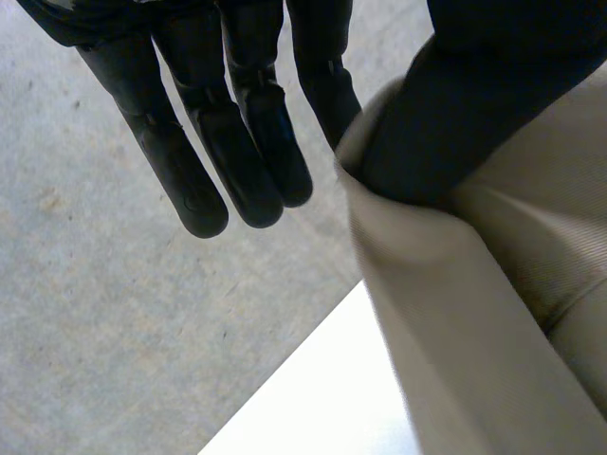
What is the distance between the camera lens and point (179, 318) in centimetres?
55.2

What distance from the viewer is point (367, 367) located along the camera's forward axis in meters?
0.418

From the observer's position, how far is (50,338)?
500 millimetres

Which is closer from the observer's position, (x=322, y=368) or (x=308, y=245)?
(x=322, y=368)

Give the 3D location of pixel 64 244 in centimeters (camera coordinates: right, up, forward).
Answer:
(-33.1, -1.8, 50.9)

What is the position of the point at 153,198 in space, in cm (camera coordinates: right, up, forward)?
(-22.2, 4.7, 54.6)

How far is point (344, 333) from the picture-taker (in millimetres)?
525

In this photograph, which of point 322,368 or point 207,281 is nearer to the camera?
point 322,368

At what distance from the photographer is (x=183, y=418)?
1.797 feet

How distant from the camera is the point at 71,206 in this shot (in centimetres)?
51.3

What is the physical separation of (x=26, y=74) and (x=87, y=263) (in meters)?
0.269

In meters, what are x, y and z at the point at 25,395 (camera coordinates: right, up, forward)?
(-0.370, -0.219, 0.489)

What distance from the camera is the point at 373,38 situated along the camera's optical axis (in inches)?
26.32

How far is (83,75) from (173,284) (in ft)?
1.065

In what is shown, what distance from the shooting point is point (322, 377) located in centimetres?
47.1

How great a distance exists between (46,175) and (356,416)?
19.67 inches

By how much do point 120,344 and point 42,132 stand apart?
1.030 feet

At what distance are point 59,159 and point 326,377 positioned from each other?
46.5cm

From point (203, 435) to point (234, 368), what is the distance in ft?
0.350

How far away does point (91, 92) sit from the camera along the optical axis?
52.6 cm
